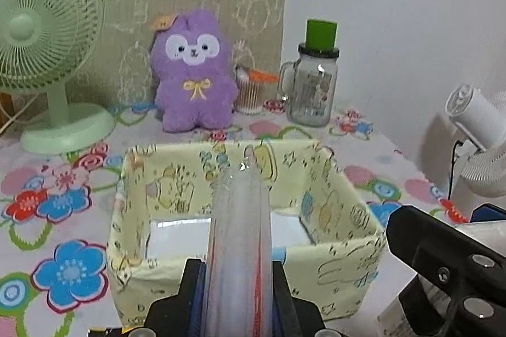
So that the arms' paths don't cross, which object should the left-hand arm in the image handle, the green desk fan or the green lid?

the green desk fan

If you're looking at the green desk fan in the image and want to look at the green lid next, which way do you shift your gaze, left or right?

right

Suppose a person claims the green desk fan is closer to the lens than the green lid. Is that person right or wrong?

right

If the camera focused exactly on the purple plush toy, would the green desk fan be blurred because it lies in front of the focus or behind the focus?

in front of the focus

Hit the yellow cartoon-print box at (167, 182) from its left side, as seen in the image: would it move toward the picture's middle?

yes

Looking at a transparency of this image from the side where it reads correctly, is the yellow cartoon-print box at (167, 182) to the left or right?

left

